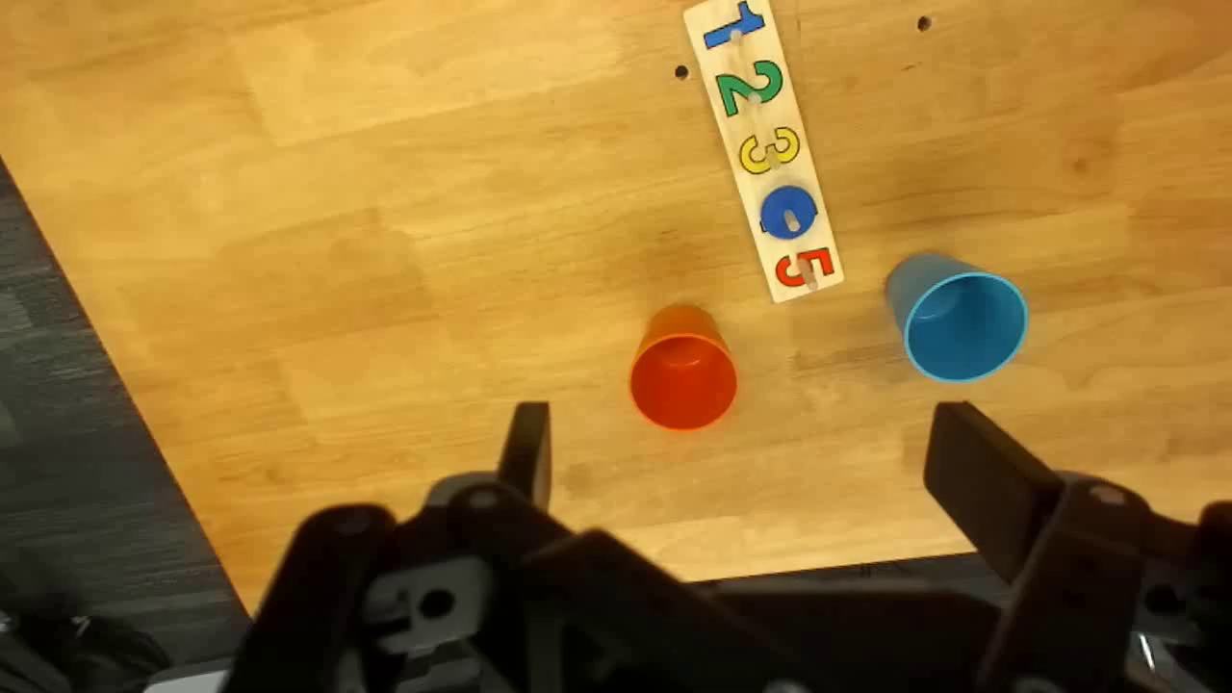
depth to the blue cup at (964, 326): 20 in
depth to the orange-red cup at (684, 380): 22 in
depth to the blue disc at (789, 212): 20 in
